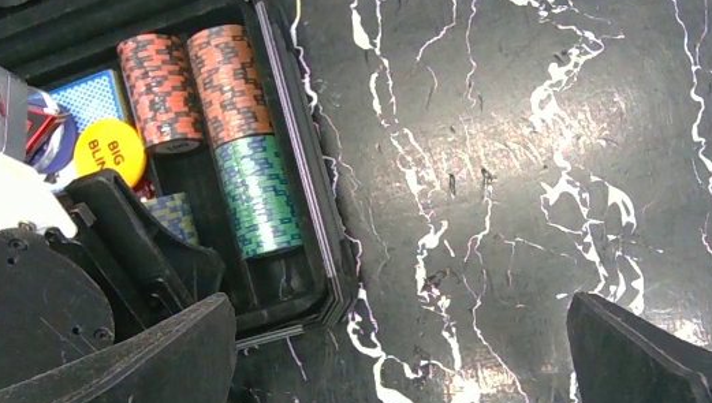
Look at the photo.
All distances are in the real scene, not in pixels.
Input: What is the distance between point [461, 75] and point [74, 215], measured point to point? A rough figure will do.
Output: 23 centimetres
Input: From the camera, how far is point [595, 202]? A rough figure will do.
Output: 35 centimetres
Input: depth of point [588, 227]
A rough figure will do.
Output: 35 centimetres
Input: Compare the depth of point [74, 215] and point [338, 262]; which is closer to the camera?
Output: Point [74, 215]
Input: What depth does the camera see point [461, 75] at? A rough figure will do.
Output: 37 centimetres
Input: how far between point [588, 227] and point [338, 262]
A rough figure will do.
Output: 15 centimetres
